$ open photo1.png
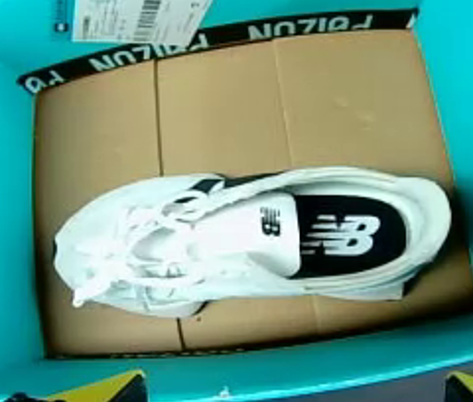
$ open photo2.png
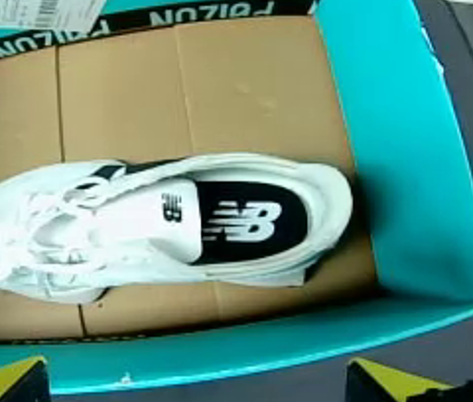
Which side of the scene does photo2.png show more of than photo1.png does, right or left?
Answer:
right
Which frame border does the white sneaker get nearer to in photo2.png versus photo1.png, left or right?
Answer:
left
